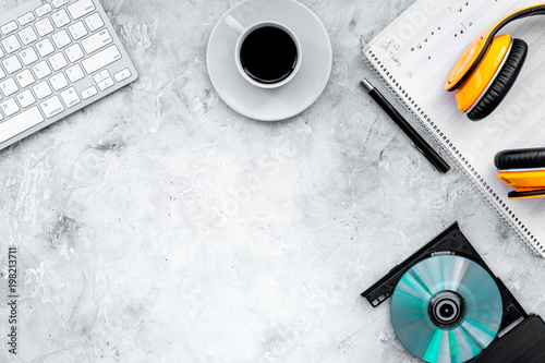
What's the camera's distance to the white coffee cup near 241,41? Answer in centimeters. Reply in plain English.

68.0 cm.

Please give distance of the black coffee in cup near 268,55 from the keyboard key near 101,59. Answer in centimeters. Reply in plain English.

Somewhere around 17.5 cm.

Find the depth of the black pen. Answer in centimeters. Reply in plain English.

Roughly 72.5 cm.

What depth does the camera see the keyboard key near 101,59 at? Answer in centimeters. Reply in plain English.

I'd say 71.0 cm.

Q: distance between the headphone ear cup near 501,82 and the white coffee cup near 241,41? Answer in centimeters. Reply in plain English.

25.8 cm or so.

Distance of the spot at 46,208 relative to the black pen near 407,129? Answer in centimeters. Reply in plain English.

~39.9 cm

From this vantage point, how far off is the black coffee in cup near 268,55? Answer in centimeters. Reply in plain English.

That's 69.1 cm.

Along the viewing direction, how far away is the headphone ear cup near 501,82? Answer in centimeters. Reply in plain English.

Maybe 65.9 cm.

